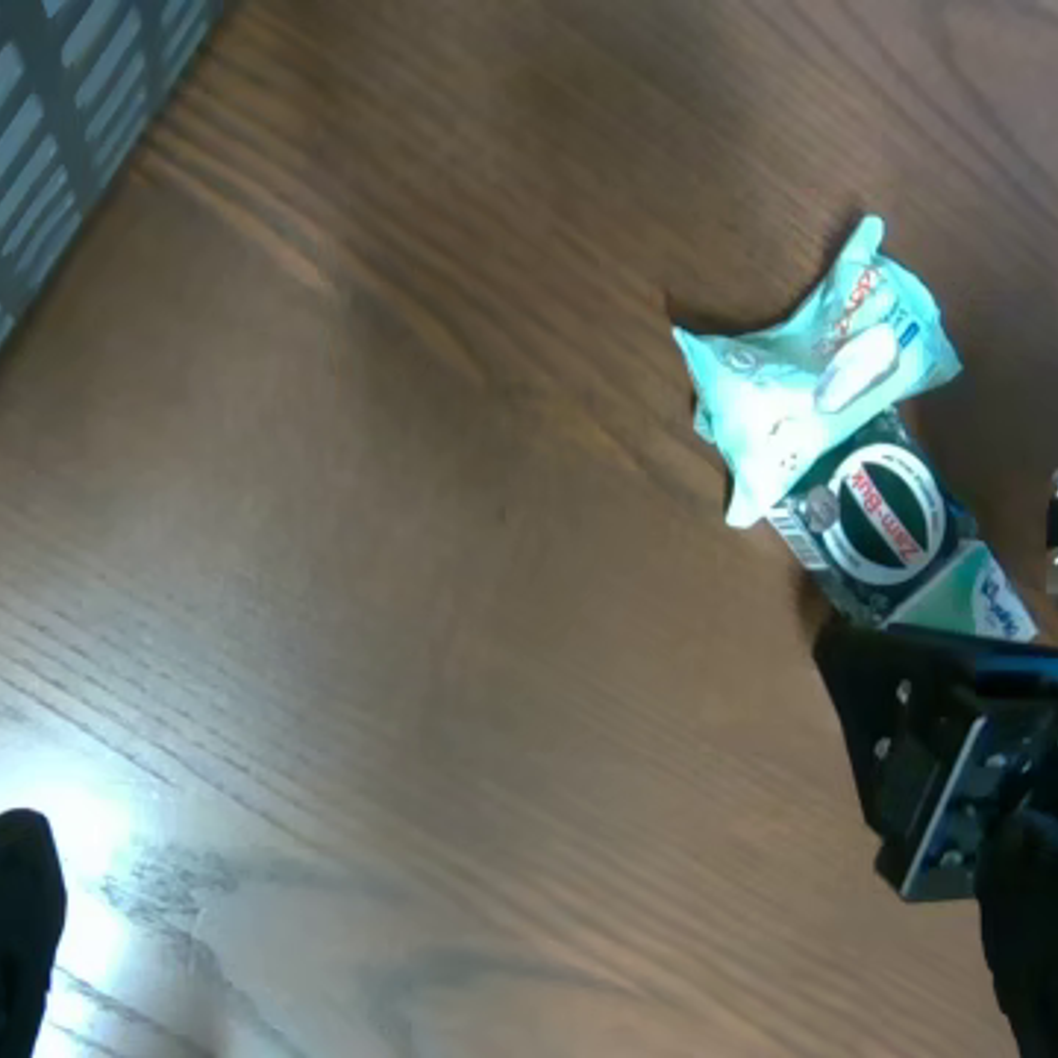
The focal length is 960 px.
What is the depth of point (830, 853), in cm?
39.7
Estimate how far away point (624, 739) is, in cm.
37.6
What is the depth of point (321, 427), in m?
0.348
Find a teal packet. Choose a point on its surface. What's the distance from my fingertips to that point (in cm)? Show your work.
Where the fingertips would meet: at (504, 870), depth ≈ 9.5 cm
Teal packet: at (794, 380), depth ≈ 35.1 cm
Forward = object depth − fingertip depth = 35.1 − 9.5 = 25.6 cm
Right of the fingertips ≈ 10.4 cm
Down from the fingertips ≈ -8.9 cm
Straight-line distance = √(forward² + right² + down²) = √(25.6² + 10.4² + (-8.9)²) = 29.0 cm
